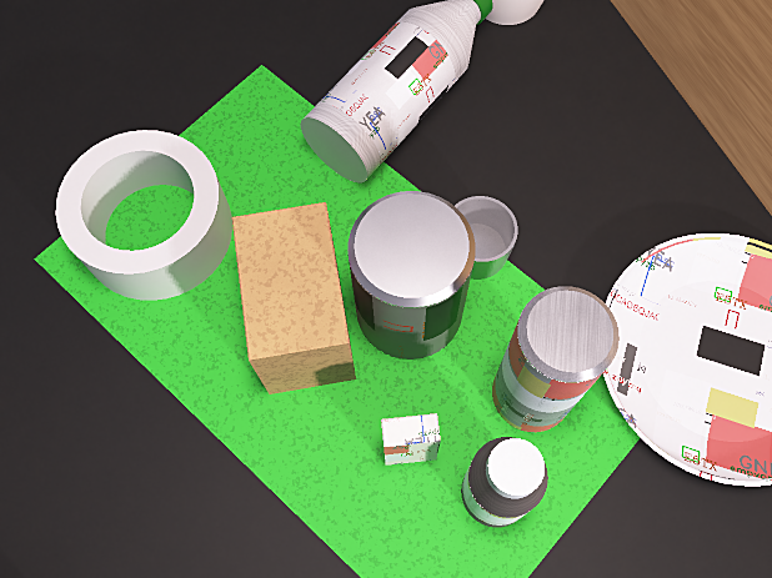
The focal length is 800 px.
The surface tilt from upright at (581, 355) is 90 degrees.
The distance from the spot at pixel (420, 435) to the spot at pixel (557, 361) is 100 mm.
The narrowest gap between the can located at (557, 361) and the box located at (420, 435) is 45 mm.
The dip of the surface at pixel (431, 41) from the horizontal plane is 20 degrees.
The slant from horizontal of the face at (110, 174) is 90 degrees.
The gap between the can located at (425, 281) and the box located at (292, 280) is 7 mm.
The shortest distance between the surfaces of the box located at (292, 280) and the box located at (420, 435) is 45 mm.
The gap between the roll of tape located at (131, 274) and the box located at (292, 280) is 24 mm.
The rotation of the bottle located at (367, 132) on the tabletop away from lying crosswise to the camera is 52 degrees.
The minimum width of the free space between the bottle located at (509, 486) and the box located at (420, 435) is 21 mm.
